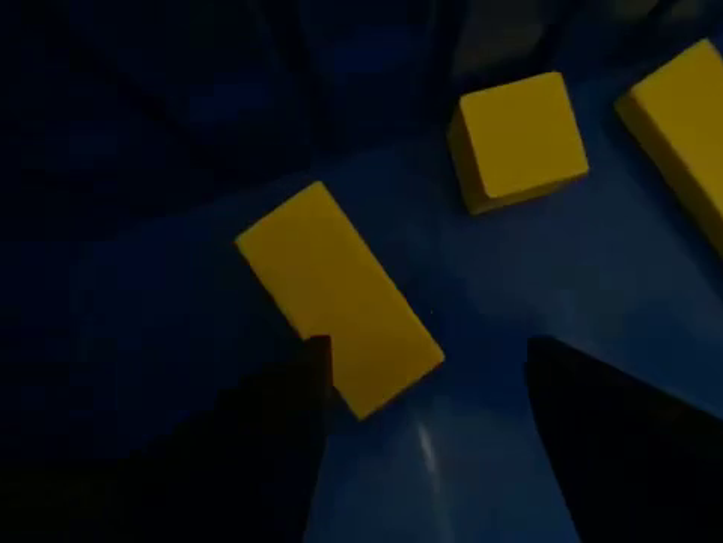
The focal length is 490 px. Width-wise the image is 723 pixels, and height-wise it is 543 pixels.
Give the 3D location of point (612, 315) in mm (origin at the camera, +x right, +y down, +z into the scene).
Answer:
(74, 13, 139)

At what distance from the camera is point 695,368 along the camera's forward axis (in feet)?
0.45

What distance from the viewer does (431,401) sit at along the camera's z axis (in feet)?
0.45

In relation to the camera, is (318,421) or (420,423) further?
(420,423)

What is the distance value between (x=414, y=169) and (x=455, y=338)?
0.168ft

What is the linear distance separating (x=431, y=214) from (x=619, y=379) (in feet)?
0.25

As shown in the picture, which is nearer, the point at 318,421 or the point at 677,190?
the point at 318,421

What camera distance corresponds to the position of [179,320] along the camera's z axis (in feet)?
0.46

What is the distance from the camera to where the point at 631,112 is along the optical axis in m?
0.14

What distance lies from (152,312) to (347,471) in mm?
70

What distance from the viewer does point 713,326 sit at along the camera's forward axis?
14.0 cm

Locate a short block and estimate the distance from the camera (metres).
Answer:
[517, 139], 0.122 metres

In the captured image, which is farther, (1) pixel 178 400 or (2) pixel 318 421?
(1) pixel 178 400

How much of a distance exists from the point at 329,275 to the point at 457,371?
0.162 ft

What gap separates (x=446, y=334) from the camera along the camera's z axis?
0.14 metres

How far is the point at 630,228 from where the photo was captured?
5.53 inches

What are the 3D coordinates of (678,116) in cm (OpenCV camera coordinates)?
(9.1, -4.4, 13.5)

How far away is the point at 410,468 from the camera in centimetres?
13.6
